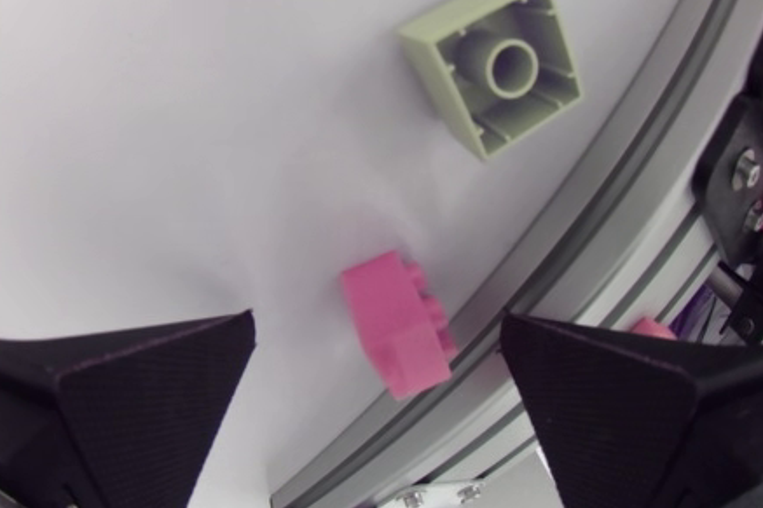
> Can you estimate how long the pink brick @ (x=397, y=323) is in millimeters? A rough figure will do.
43 millimeters
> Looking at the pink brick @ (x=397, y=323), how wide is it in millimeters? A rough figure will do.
24 millimeters
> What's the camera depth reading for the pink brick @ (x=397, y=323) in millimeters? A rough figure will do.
99 millimeters
